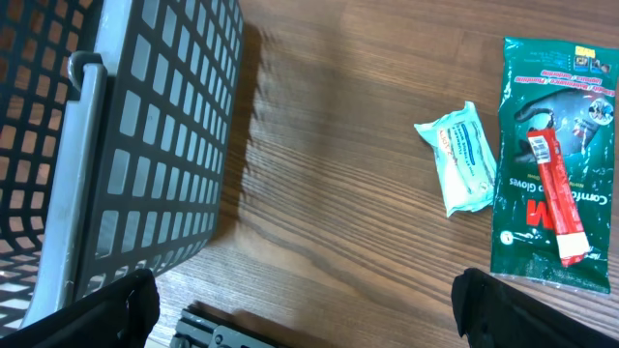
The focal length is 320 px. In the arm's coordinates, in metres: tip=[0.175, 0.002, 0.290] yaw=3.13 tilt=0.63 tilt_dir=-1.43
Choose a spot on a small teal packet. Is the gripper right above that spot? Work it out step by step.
Small teal packet: pixel (455, 135)
Spot straight below the gripper: (335, 240)
Offset right in the picture ≈ 0.141 m
Offset up in the picture ≈ 0.123 m
Picture right, in the arm's axes = (cos(yaw), sin(yaw)) = (cos(3.13), sin(3.13)) = (-1.000, 0.012)
Picture up, in the arm's axes = (-sin(yaw), cos(yaw)) = (-0.012, -1.000)
Move = offset right × picture right + offset up × picture up = 0.141 × (-1.000, 0.012) + 0.123 × (-0.012, -1.000) = (-0.142, -0.121) m
Target = tip + move = (0.175, 0.002) + (-0.142, -0.121) = (0.033, -0.119) m
Distance to move = √((-0.142)² + (-0.121)²) = 0.187 m
Lined up (within 0.02 m)? 0.187 ≥ 0.02, so no
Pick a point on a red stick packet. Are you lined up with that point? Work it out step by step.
Red stick packet: pixel (573, 242)
Spot straight below the gripper: (335, 240)
Offset right in the picture ≈ 0.264 m
Offset up in the picture ≈ 0.003 m
Picture right, in the arm's axes = (cos(yaw), sin(yaw)) = (cos(3.13), sin(3.13)) = (-1.000, 0.012)
Picture up, in the arm's axes = (-sin(yaw), cos(yaw)) = (-0.012, -1.000)
Move = offset right × picture right + offset up × picture up = 0.264 × (-1.000, 0.012) + 0.003 × (-0.012, -1.000) = (-0.264, 0.000) m
Target = tip + move = (0.175, 0.002) + (-0.264, 0.000) = (-0.089, 0.002) m
Distance to move = √((-0.264)² + 0.000²) = 0.264 m
Lined up (within 0.02 m)? 0.264 ≥ 0.02, so no
